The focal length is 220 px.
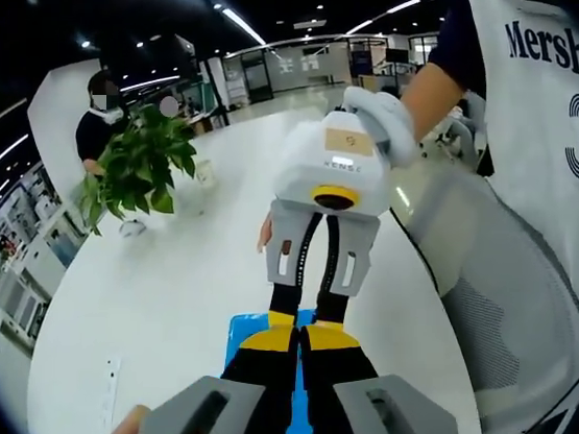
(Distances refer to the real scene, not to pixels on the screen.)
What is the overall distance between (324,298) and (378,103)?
0.136 metres

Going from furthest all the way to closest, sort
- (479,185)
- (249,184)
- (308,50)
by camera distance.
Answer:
(308,50), (249,184), (479,185)

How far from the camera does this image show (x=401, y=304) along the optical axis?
0.279 m

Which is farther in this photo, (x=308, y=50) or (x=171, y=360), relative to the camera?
(x=308, y=50)

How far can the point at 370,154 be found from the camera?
0.338 ft

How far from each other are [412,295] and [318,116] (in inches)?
46.60

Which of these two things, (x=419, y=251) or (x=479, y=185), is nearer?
(x=479, y=185)

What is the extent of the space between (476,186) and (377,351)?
0.292m

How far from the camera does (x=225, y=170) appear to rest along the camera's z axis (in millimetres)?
810

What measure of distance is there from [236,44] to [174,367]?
645.0cm

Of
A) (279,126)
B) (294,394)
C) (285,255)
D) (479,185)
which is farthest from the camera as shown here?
(279,126)

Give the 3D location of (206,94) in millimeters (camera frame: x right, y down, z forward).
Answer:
(-623, -915, 1366)

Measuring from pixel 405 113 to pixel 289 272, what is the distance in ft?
0.443

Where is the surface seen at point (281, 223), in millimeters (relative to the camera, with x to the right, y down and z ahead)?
(-6, 5, 166)

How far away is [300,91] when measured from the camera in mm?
5340

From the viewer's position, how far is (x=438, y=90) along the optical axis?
211mm

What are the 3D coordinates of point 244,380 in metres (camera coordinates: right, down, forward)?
(-0.016, 0.054, 0.058)

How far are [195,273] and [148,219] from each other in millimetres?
390

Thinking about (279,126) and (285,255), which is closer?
(285,255)

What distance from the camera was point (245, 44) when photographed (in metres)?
4.428

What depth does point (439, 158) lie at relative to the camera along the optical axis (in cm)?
209.6

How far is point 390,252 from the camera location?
359 millimetres

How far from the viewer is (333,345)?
8.4 cm
